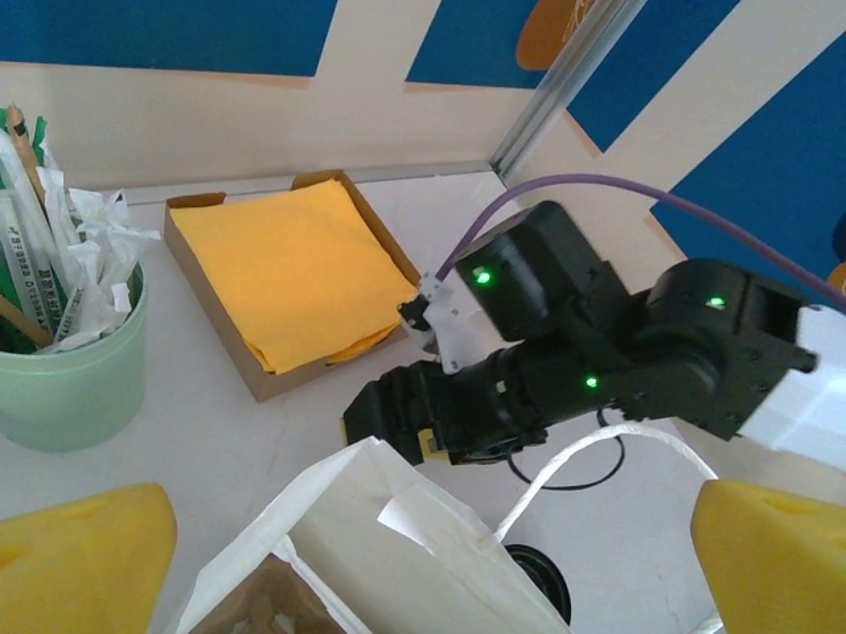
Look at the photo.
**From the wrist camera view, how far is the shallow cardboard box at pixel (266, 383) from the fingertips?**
383 mm.

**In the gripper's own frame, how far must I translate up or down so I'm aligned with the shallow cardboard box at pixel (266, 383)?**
176 mm down.

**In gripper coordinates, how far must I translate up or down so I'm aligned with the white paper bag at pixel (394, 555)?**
167 mm down.

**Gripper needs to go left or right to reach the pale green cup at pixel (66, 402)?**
Left.

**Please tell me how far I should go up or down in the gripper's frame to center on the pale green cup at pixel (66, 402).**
121 mm down.

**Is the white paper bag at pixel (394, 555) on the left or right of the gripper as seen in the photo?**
Left.

